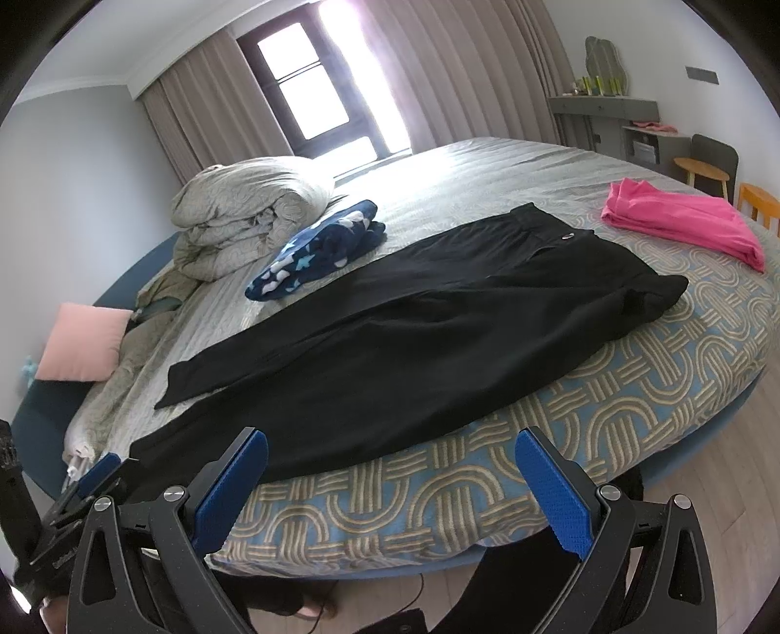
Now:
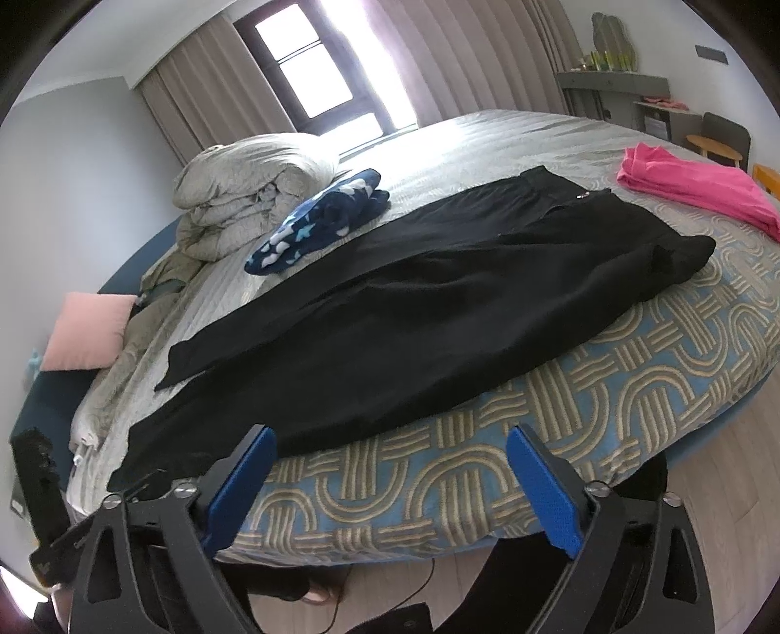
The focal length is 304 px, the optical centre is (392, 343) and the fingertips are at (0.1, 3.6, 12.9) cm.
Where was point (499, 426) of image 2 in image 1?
[486, 450]
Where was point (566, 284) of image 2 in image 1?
[547, 326]
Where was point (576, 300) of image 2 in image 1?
[555, 341]
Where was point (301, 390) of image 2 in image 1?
[307, 417]
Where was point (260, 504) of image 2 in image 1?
[273, 519]
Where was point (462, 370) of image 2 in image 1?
[454, 403]
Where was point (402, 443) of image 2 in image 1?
[403, 465]
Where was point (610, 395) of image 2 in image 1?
[580, 423]
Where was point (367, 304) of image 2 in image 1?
[366, 339]
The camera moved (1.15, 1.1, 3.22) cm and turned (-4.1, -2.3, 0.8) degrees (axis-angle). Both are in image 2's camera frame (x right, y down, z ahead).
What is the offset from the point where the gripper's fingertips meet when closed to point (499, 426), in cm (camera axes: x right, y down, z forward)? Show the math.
Match in image 1: (486, 450)
Lens distortion: small
Corrected for the turn = (486, 450) rotated by (4.1, 2.3, -0.8) degrees = (499, 426)
Parallax in x = 499 - 499 = 0 px, too small to triangulate
Depth by eye ≈ 16.7 cm
Right of the camera ≈ 6.3 cm
Down from the camera ≈ 4.9 cm
Offset = (right, down, depth) - fingertips = (6.3, 4.9, 16.7) - (0.1, 3.6, 12.9) = (6.2, 1.3, 3.8) cm
Between the fingers? no
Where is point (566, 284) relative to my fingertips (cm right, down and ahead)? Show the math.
Match in image 1: (547, 326)
Lens distortion: too large to triangulate
Depth by eye ≈ 20.4 cm
Right of the camera ≈ 13.5 cm
Down from the camera ≈ -4.5 cm
Offset = (right, down, depth) - fingertips = (13.5, -4.5, 20.4) - (0.1, 3.6, 12.9) = (13.4, -8.1, 7.5) cm
Between the fingers? no
